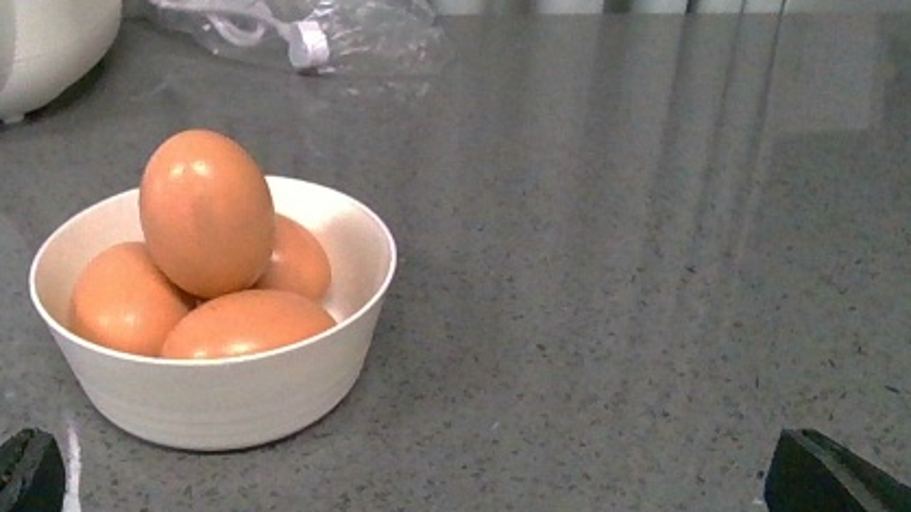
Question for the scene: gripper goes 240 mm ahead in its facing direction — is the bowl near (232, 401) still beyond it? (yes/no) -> no
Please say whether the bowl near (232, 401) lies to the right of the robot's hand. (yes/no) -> no
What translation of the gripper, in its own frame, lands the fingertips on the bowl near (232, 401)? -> 37 mm to the left, 93 mm down, 122 mm forward
